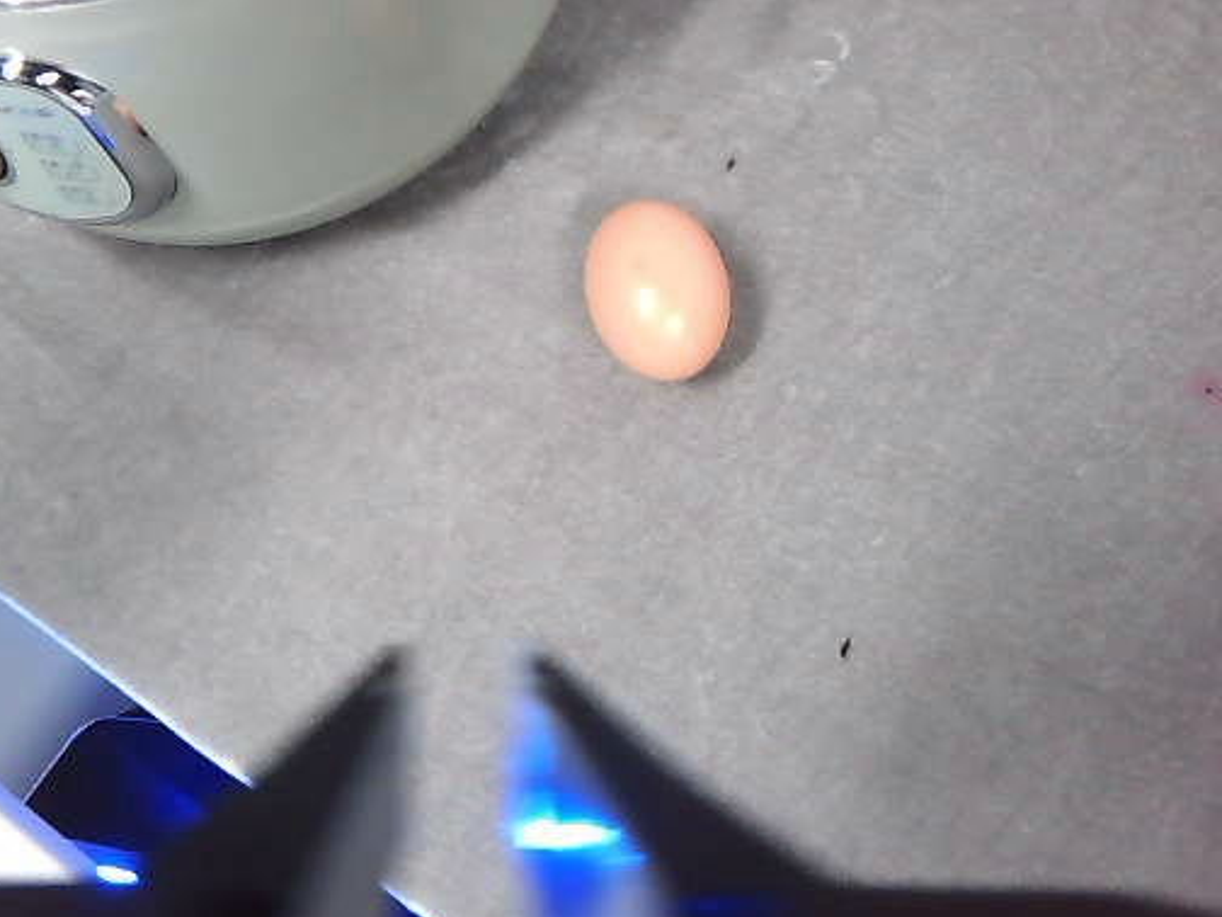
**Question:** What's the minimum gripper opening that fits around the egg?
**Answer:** 0.044 metres.

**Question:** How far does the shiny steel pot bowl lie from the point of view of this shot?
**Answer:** 0.284 metres.

